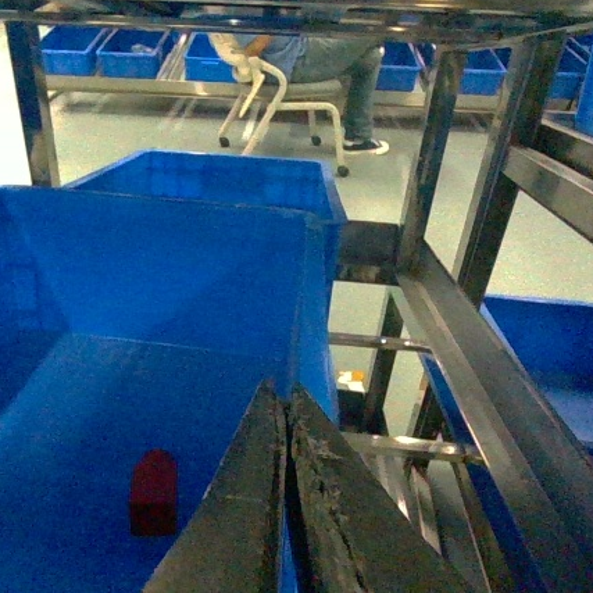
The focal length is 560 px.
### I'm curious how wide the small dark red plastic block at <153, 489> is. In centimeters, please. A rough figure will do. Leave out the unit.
3

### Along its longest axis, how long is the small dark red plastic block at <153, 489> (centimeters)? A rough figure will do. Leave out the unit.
5

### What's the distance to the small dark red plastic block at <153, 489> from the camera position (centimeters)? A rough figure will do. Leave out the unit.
37

